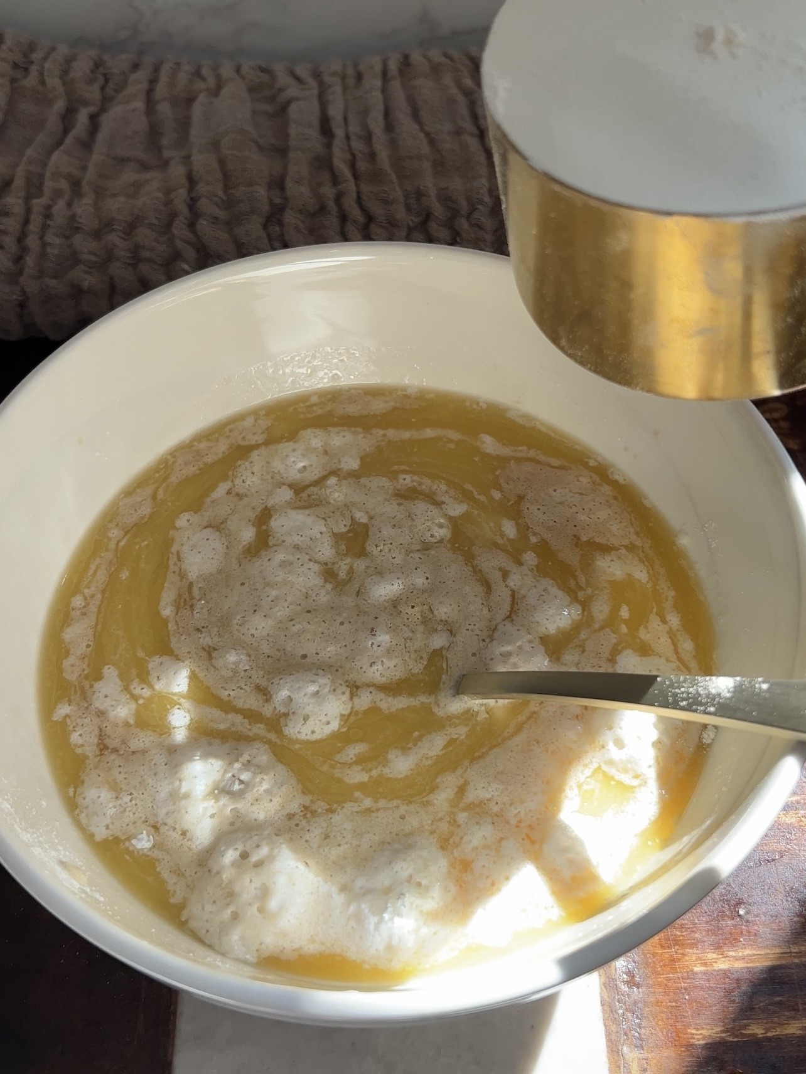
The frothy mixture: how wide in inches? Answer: 6.1 in
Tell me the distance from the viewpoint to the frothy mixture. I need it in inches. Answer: 14.7 in
